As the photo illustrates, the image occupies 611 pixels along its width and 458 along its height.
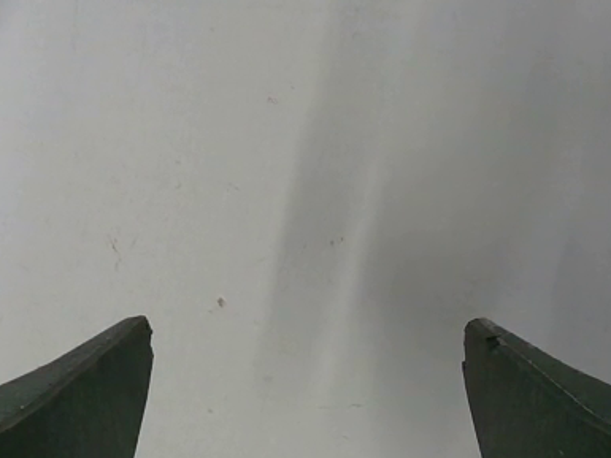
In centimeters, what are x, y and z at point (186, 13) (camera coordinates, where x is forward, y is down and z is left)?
(28.7, -9.8, 5.4)

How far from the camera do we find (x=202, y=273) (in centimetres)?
27.0

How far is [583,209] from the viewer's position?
19.3 centimetres

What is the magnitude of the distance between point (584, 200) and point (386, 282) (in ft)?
0.236

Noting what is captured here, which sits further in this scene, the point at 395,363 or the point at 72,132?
the point at 72,132

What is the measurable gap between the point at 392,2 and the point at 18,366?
264mm

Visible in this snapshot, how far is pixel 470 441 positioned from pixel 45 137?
26.3 cm

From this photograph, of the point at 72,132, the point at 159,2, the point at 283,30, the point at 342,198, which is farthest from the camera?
the point at 72,132

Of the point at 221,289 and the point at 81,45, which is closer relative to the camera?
the point at 221,289

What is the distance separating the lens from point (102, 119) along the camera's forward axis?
1.022ft

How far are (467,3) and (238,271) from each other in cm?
13.4

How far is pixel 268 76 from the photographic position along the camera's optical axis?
260mm

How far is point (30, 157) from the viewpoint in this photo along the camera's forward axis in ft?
1.112

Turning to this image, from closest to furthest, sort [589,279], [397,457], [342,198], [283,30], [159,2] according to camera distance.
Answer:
1. [589,279]
2. [397,457]
3. [342,198]
4. [283,30]
5. [159,2]

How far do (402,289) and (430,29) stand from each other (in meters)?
0.094

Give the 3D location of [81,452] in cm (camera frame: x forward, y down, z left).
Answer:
(10.4, 3.8, 3.8)

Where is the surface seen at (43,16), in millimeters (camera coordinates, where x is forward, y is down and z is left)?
(342, -115, 142)

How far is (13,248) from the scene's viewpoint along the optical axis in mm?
341

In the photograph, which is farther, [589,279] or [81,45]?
[81,45]

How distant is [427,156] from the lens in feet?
0.725

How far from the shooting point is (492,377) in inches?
4.92

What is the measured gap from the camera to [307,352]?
0.785 feet

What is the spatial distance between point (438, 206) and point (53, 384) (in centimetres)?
15.1
